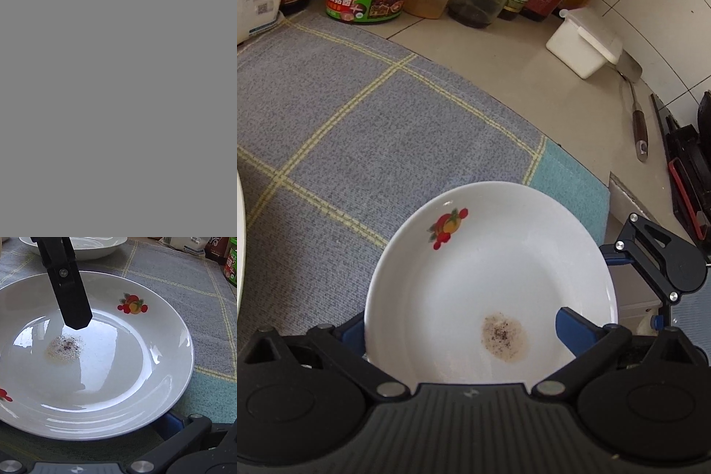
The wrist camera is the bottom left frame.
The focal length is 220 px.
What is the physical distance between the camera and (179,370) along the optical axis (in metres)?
0.15

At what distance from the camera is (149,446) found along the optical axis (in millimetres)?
141

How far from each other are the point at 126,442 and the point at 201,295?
0.798ft

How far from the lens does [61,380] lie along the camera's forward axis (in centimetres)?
16.1

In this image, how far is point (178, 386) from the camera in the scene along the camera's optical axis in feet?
0.44

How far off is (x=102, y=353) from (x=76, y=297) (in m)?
0.07

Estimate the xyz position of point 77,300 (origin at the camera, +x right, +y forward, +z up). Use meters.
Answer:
(-0.024, 0.131, 0.033)

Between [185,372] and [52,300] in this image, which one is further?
[52,300]

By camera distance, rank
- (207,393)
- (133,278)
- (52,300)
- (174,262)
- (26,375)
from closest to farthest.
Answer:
(26,375) < (207,393) < (52,300) < (133,278) < (174,262)

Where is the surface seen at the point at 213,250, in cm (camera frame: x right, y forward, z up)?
(21.2, 40.9, 21.6)

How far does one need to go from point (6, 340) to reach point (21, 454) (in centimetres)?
9.8

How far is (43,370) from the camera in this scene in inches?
6.47

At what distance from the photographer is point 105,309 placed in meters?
0.22

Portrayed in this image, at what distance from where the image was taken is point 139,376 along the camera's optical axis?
174mm

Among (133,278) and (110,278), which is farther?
(133,278)

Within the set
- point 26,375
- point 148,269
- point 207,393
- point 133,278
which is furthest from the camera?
point 148,269

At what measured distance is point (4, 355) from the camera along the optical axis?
163 millimetres

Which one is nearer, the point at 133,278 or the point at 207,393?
the point at 207,393

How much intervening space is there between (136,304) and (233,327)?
0.13 metres

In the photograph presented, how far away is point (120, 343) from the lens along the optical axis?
19.6cm

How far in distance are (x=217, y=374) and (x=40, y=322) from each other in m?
0.17

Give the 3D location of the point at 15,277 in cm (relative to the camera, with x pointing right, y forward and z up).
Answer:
(-13.5, 26.5, 10.5)

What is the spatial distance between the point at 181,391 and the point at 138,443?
4.5 cm
